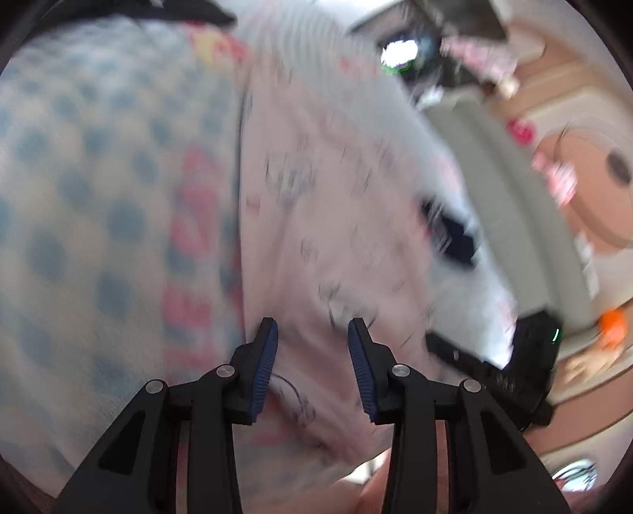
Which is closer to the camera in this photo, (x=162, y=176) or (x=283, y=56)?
(x=162, y=176)

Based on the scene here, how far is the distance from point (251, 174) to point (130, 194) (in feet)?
0.275

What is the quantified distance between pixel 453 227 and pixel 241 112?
491mm

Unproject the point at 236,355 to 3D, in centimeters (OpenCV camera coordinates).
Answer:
(-3.0, 3.6, 9.0)

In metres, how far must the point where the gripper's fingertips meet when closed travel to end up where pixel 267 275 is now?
0.037

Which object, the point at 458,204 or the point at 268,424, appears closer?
the point at 268,424

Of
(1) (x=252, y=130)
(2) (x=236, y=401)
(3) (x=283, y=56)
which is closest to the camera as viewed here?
(2) (x=236, y=401)

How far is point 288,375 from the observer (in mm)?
120

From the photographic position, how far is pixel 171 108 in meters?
0.120

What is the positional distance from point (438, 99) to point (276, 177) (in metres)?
1.585

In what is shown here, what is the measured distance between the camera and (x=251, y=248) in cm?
13.5

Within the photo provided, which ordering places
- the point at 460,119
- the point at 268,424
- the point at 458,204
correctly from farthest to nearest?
the point at 460,119 > the point at 458,204 > the point at 268,424

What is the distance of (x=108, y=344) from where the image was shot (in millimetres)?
67

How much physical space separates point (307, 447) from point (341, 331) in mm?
75

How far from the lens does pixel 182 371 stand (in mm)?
88

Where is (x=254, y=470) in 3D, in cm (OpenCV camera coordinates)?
(-2.9, 10.5, 9.0)

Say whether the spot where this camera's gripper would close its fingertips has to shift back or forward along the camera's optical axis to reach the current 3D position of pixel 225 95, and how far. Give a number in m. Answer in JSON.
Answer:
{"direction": "forward", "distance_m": 0.034}

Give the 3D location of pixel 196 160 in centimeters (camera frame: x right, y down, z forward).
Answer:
(-6.8, -6.2, 12.6)

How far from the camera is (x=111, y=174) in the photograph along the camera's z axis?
0.083 meters

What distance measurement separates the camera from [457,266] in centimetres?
44.5

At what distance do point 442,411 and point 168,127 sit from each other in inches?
7.71

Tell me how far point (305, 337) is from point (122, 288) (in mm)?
97

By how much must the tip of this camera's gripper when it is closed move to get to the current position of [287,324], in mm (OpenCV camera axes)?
(-13, -2, 0)

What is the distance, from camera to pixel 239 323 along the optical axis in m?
0.118

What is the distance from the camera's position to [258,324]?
0.398 feet

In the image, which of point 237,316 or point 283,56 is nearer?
point 237,316

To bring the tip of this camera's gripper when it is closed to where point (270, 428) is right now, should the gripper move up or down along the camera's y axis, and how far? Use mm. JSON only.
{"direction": "down", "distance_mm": 50}
